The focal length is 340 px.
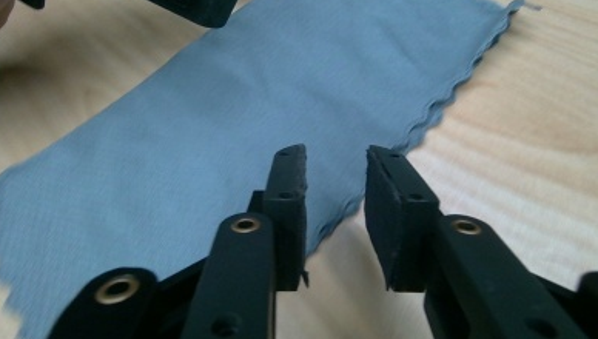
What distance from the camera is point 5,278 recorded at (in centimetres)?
13.2

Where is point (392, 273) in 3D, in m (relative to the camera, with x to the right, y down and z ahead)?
(0.021, 0.024, 0.076)

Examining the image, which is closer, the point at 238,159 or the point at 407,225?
the point at 407,225

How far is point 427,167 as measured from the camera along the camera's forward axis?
0.428 feet

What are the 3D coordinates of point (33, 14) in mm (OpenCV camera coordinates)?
(-177, -103, 225)

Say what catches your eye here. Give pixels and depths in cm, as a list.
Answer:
- cloth (279, 70): 16.7 cm

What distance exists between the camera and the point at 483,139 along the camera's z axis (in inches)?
5.25

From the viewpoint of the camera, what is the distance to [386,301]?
0.11 meters

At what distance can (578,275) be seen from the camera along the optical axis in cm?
10.5

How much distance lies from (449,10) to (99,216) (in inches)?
7.74

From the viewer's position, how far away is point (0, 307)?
0.416 ft

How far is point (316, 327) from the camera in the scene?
0.355ft

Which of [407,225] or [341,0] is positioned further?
[341,0]

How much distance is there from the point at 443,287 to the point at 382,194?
2.4 centimetres

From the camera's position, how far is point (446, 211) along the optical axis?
0.396ft

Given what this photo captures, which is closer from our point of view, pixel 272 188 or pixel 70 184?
pixel 272 188

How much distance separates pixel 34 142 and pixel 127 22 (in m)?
0.09
